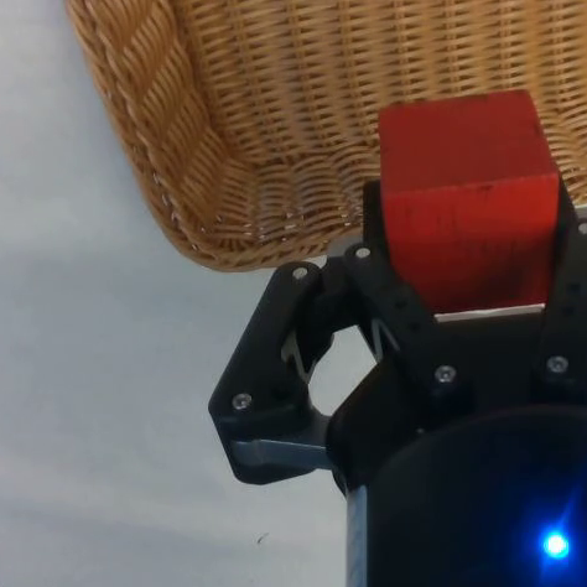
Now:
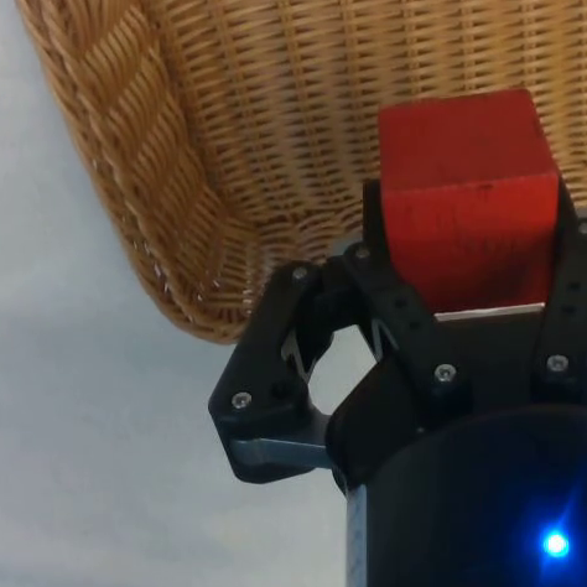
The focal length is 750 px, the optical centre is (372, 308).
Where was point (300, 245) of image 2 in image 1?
[295, 185]
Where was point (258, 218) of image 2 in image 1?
[256, 160]
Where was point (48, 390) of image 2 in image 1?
[62, 327]
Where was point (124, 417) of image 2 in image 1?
[131, 356]
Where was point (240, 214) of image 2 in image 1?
[240, 156]
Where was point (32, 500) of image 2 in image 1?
[44, 437]
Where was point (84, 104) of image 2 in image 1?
[102, 40]
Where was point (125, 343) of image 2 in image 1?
[133, 282]
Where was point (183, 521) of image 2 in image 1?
[186, 461]
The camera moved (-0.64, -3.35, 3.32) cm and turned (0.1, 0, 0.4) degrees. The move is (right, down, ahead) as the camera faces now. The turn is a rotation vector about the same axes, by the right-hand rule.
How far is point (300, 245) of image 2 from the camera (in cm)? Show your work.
Match in image 1: (295, 185)
Lens distortion: small
With the camera's turn undone = (295, 185) rotated by (-0.1, 0, -0.4) degrees = (294, 187)
Disparity in y = 187 - 245 = -58 px
Pixels from centre = 187 - 308 = -121 px
Depth = (focal length · move down - pixels from centre · move ahead) / disparity = (750 · (-3.35) - (-121) · 3.32) / (-58) = (-2512.5 - (-401.72)) / (-58) = -2110.78 / (-58) = 36.4 cm
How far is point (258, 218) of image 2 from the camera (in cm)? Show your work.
Match in image 1: (256, 160)
Lens distortion: small
With the camera's turn undone = (256, 160) rotated by (-0.1, 0, -0.4) degrees = (255, 162)
Disparity in y = 162 - 218 = -56 px
Pixels from centre = 162 - 308 = -146 px
Depth = (focal length · move down - pixels from centre · move ahead) / disparity = (750 · (-3.35) - (-146) · 3.32) / (-56) = (-2512.5 - (-484.72)) / (-56) = -2027.78 / (-56) = 36.2 cm
